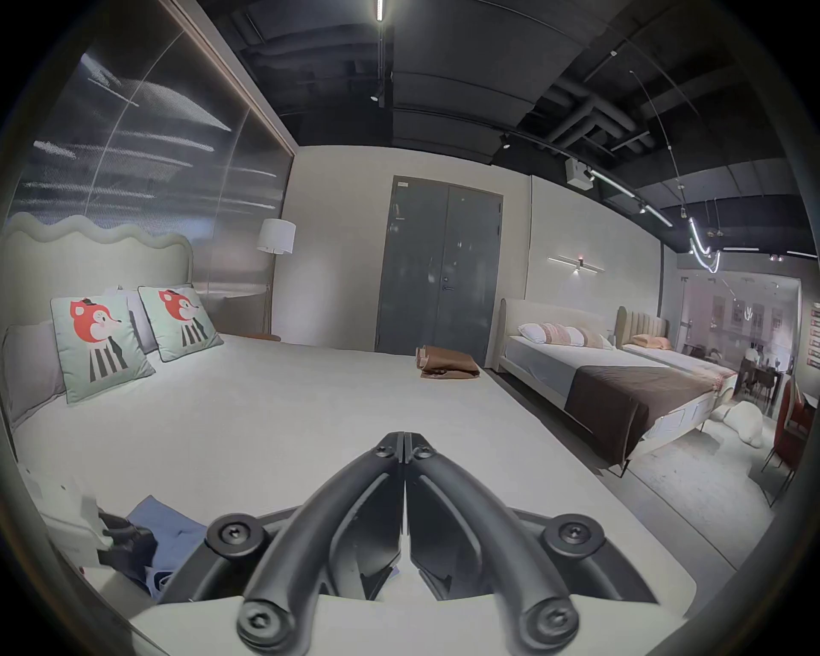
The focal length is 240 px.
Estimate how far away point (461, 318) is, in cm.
302.7
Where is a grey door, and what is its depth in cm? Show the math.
Pixel: (440, 267)
Opposite edges: (382, 263), (497, 277)
Size in the image = √((497 - 382)² + (277 - 263)²) = 116 px
Physical size ≈ 146.3 cm
Distance from the camera = focal length · physical size / size in the image = 240 · 146.3 / 116 = 302.7 cm
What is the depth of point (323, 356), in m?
1.160
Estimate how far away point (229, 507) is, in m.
0.249
